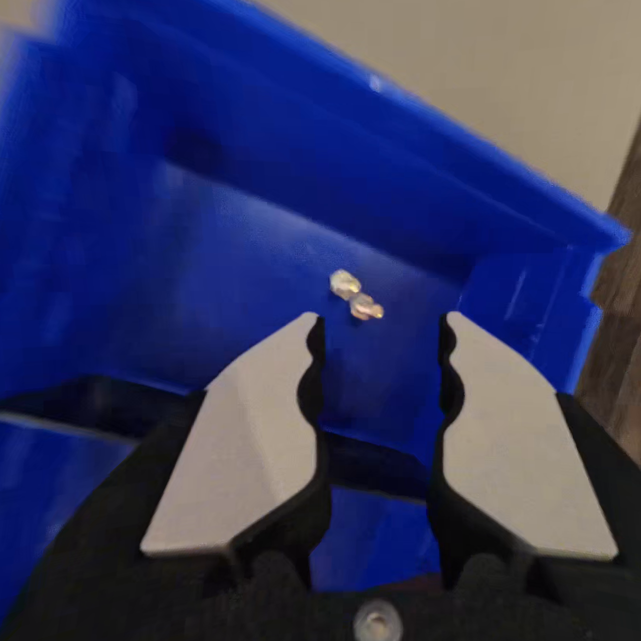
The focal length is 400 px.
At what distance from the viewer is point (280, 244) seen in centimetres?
23.7

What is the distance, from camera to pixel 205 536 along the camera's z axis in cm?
6.4

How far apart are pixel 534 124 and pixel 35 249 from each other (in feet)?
0.912

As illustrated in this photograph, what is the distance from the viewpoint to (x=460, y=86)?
247 mm

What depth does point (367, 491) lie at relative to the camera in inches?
6.61

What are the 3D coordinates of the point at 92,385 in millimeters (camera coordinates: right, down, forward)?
(-100, 31, 202)

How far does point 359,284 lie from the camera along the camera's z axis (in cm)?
24.0

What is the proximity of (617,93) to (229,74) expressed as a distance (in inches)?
10.54

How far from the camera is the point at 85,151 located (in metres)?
0.163

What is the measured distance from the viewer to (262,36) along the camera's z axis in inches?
5.37

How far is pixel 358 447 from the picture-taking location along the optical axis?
0.746ft

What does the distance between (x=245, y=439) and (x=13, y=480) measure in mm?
156

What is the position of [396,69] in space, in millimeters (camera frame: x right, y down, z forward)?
(48, -145, 241)

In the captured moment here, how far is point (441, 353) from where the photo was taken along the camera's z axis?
0.118m

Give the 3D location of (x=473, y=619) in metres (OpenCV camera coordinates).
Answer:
(0.019, 0.037, 0.045)

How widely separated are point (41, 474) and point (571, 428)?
8.94 inches
